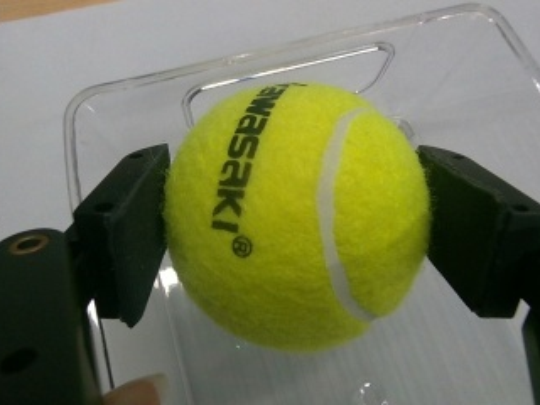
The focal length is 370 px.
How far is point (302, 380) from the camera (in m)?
0.156
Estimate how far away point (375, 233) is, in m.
0.080
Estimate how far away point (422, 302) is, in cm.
17.1
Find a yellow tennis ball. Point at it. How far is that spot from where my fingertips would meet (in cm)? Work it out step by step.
Where the fingertips would meet: at (284, 186), depth ~ 10.8 cm
Yellow tennis ball: at (294, 213), depth ~ 7.7 cm
Ahead = object depth - fingertip depth = 7.7 - 10.8 = -3.1 cm
Right of the fingertips ~ 0.1 cm
Down from the fingertips ~ 0.7 cm
Total distance = sqrt(ahead**2 + right**2 + down**2) = sqrt((-3.1)**2 + 0.1**2 + 0.7**2) = 3.2 cm
